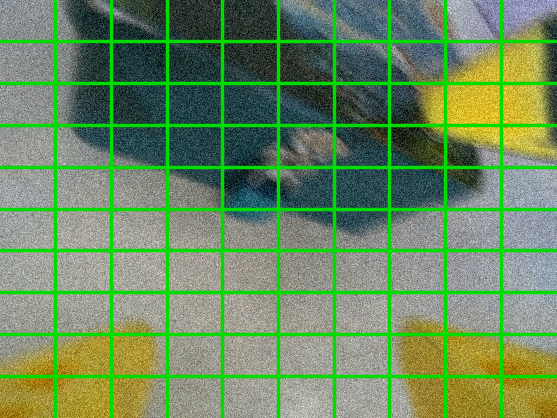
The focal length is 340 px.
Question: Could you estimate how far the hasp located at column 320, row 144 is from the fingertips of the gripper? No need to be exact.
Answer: 7 cm

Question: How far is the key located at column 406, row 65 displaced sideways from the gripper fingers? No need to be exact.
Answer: 6 cm right

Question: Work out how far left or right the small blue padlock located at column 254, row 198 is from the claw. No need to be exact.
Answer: 1 cm left

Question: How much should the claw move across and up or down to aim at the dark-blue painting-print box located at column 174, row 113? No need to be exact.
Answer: 4 cm left, then 5 cm up

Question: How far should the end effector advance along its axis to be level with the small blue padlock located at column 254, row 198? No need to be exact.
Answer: 7 cm

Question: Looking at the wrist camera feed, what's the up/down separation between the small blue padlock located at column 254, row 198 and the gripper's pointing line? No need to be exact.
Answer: 1 cm up

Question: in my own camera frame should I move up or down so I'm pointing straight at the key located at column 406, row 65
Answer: up

